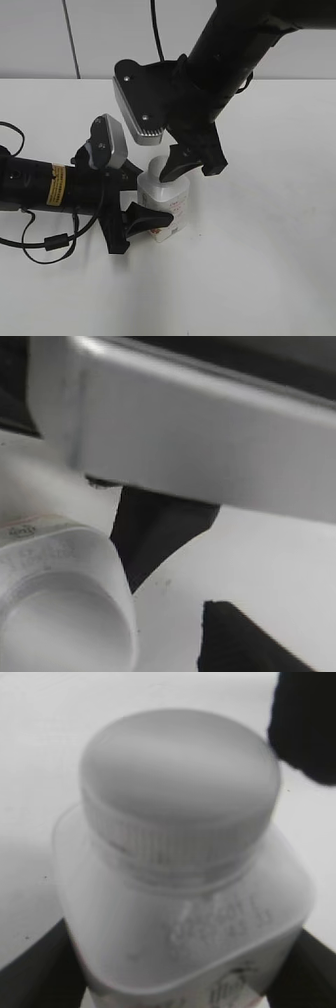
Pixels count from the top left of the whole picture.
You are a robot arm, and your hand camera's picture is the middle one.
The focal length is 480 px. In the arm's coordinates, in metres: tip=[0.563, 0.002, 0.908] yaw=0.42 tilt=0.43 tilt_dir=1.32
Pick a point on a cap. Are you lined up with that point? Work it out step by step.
Cap: at (62, 647)
Going straight down, the gripper lands at: (83, 630)
Offset right in the image ~ -0.006 m
Offset up in the image ~ -0.004 m
Image right, in the arm's axes = (cos(yaw), sin(yaw)) = (cos(0.42), sin(0.42)) = (0.913, 0.408)
Image up, in the arm's axes = (-sin(yaw), cos(yaw)) = (-0.408, 0.913)
Move = offset right * image right + offset up * image up = -0.006 * (0.913, 0.408) + (-0.004) * (-0.408, 0.913) = (-0.004, -0.006) m
Target = tip + move = (0.563, 0.002) + (-0.004, -0.006) = (0.559, -0.004) m
Length of the move = sqrt((-0.004)**2 + (-0.006)**2) = 0.007 m
Lined up (within 0.02 m)? 0.007 < 0.02, so yes
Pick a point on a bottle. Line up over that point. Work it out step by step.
Bottle: at (34, 558)
Going straight down, the gripper lands at: (83, 630)
Offset right in the image ~ -0.009 m
Offset up in the image ~ 0.017 m
Image right, in the arm's axes = (cos(yaw), sin(yaw)) = (cos(0.42), sin(0.42)) = (0.913, 0.408)
Image up, in the arm's axes = (-sin(yaw), cos(yaw)) = (-0.408, 0.913)
Move = offset right * image right + offset up * image up = -0.009 * (0.913, 0.408) + 0.017 * (-0.408, 0.913) = (-0.015, 0.012) m
Target = tip + move = (0.563, 0.002) + (-0.015, 0.012) = (0.548, 0.014) m
Length of the move = sqrt((-0.015)**2 + 0.012**2) = 0.019 m
Already lined up (within 0.02 m)? 0.019 < 0.02, so yes
